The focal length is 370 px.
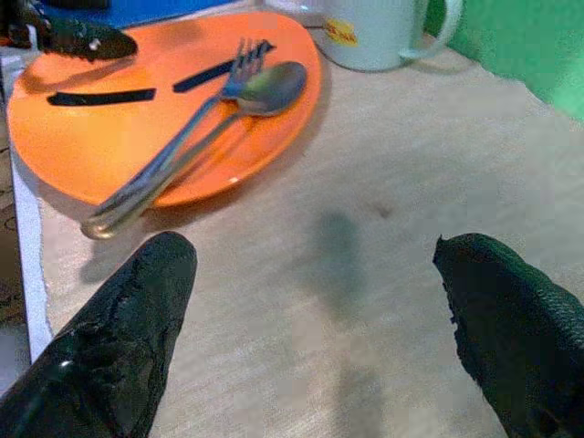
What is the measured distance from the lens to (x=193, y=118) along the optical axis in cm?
23.6

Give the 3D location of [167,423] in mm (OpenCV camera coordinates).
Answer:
(-50, 84, 147)

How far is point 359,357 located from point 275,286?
0.169ft

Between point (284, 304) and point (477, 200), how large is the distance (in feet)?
0.40

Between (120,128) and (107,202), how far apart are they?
9.4 centimetres

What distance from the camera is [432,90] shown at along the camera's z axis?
270 millimetres

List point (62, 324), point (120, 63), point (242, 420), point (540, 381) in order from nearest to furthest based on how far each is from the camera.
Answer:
point (540, 381), point (242, 420), point (62, 324), point (120, 63)

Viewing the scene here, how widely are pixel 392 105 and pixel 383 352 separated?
17.5 centimetres

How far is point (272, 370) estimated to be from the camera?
0.16 metres

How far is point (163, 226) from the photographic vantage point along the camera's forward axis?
208 mm

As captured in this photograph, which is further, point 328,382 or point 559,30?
point 559,30

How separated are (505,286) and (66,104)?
31.1cm

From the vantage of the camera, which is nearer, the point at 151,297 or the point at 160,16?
the point at 151,297

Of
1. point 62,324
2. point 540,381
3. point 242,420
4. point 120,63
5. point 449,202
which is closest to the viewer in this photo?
point 540,381

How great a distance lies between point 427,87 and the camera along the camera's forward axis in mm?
272

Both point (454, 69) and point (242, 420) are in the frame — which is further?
point (454, 69)

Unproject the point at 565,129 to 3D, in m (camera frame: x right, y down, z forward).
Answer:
(0.176, -0.055, 0.237)

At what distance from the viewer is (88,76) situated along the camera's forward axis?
0.983ft

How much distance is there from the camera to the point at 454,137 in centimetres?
23.9

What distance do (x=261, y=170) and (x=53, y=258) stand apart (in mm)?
127

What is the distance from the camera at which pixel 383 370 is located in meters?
0.15

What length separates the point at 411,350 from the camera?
158 millimetres

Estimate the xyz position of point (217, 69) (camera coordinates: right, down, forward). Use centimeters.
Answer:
(-6.1, -11.7, 29.8)
